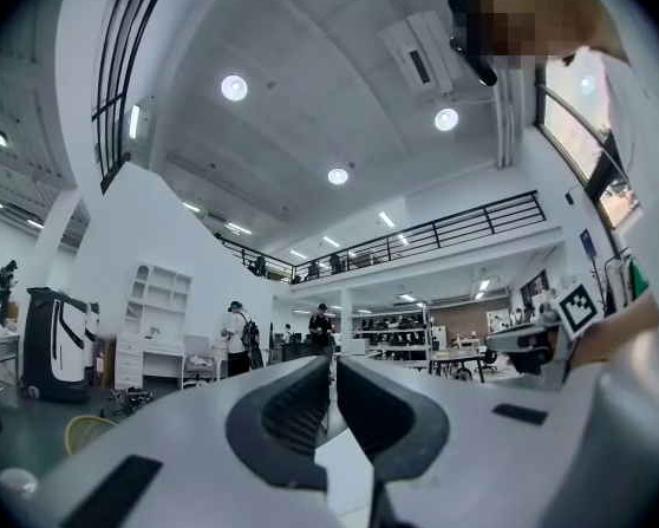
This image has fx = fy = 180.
distance the spot at [328, 104] and the spot at [215, 286]
(a) 4.8 m
(b) 2.4 m
-> a
Measure the straight-line distance from the spot at [490, 227] to the spot at [419, 232].
(a) 1.1 m
(b) 0.7 m
(c) 1.7 m
(d) 2.6 m
-> c
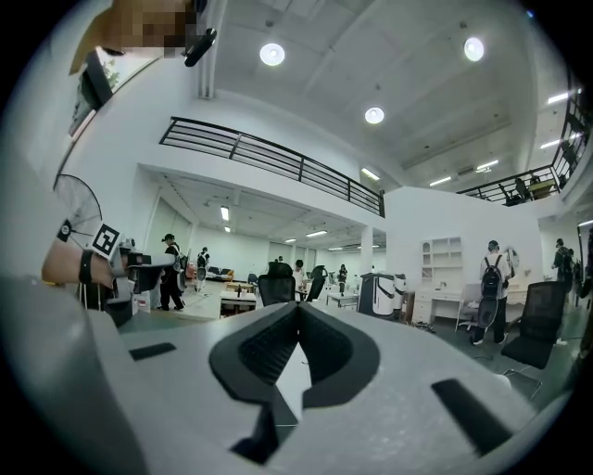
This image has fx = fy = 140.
distance the spot at [246, 295] and the spot at [232, 156]
(a) 2.6 m
(b) 5.1 m
(c) 10.0 m
-> a
Measure the straight-line distance from the spot at [293, 292] to the spot at [252, 237].
(a) 6.3 m
(b) 11.2 m
(c) 19.8 m
-> a
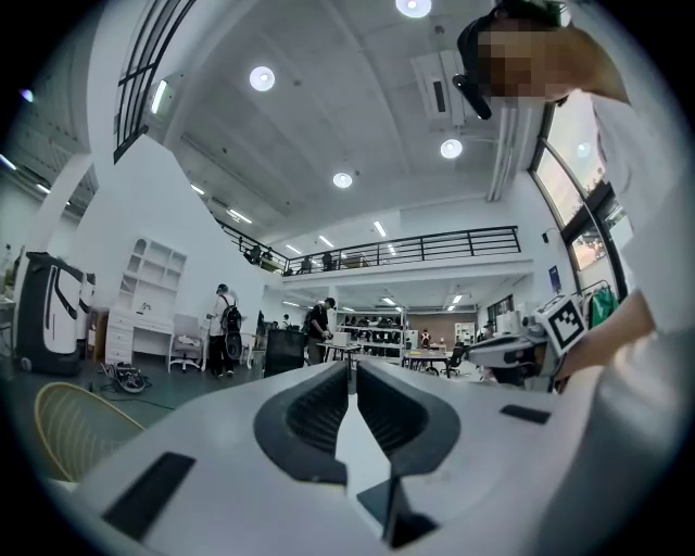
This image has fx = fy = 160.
distance the spot at [241, 303] and the spot at [371, 197]
(a) 3.4 m
(b) 5.1 m
-> b
Measure the straight-line distance from the spot at [388, 330] to the spot at [367, 269].
(a) 0.8 m
(b) 1.7 m
(c) 1.1 m
-> b
